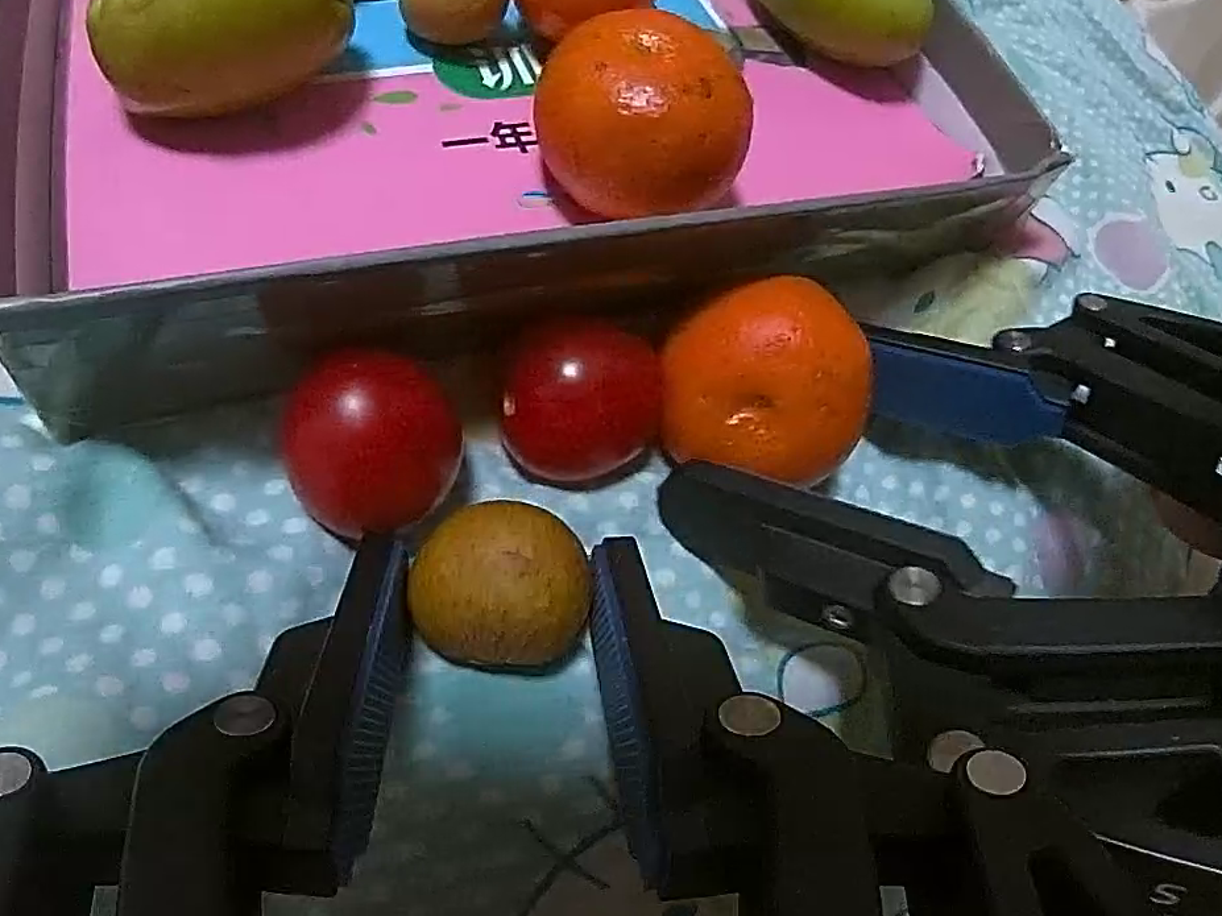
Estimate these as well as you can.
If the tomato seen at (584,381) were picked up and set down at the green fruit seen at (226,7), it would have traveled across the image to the left.
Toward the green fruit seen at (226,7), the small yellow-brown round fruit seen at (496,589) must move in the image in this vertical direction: up.
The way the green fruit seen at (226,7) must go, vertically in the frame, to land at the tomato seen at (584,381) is down.
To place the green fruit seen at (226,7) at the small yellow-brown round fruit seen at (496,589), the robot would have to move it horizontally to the right in the image.
